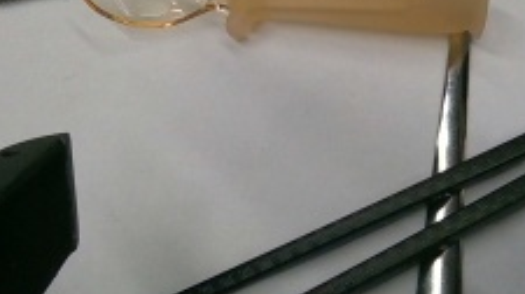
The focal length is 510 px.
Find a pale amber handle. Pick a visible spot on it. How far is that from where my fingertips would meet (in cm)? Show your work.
Where the fingertips would meet: pixel (301, 144), depth ≈ 11.2 cm
Pale amber handle: pixel (416, 3), depth ≈ 14.8 cm
Forward = object depth - fingertip depth = 14.8 - 11.2 = 3.6 cm
Right of the fingertips ≈ 3.6 cm
Down from the fingertips ≈ -3.9 cm
Straight-line distance = sqrt(forward^2 + right^2 + down^2) = sqrt(3.6^2 + 3.6^2 + (-3.9)^2) = 6.4 cm
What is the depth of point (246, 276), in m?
0.12
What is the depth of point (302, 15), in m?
0.16
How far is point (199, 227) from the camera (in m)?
0.13
